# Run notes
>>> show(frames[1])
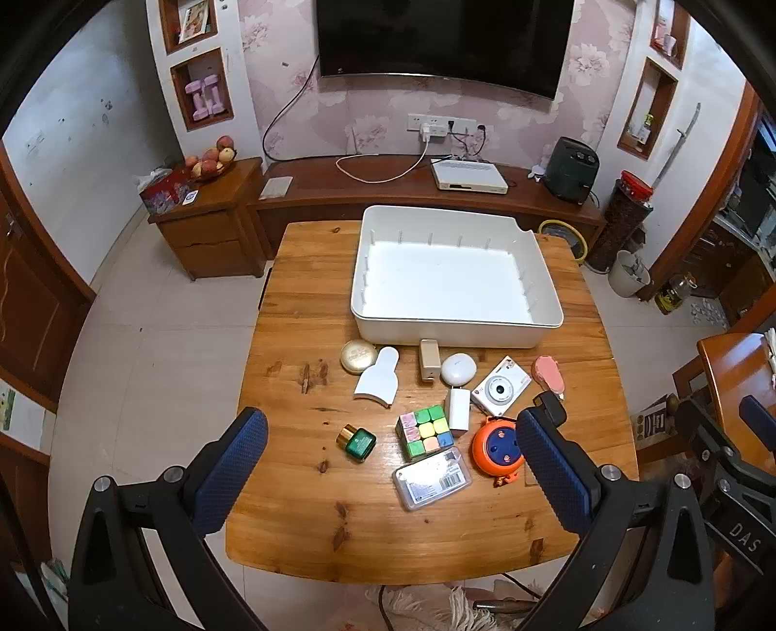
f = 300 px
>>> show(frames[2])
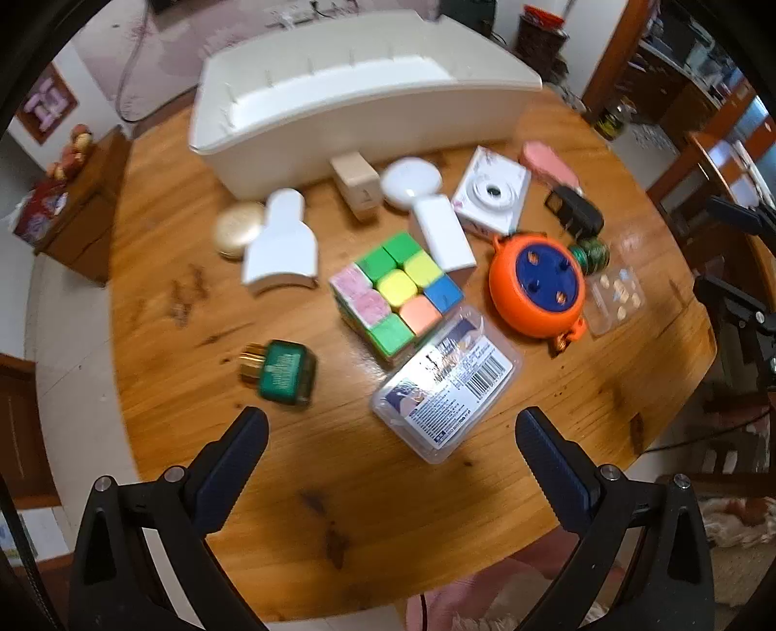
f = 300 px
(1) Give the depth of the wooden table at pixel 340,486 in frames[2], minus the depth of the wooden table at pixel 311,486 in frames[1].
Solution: -16.0 centimetres
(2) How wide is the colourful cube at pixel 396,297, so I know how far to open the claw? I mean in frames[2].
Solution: about 1.8 centimetres
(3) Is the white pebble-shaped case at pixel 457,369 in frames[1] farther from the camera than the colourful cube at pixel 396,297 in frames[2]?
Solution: yes
